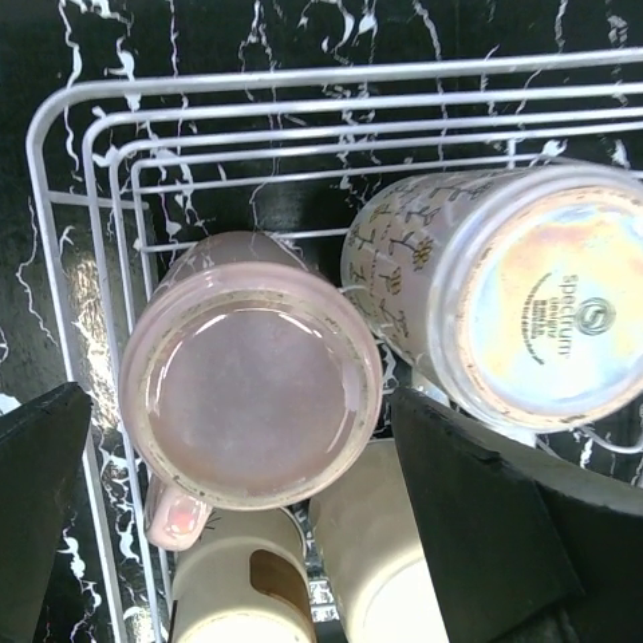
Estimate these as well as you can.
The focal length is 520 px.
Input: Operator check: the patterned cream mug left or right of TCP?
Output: Right
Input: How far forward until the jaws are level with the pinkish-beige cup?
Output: About 0.8 centimetres
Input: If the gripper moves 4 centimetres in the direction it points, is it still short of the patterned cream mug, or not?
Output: No
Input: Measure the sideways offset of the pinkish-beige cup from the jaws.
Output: 0.2 centimetres to the right
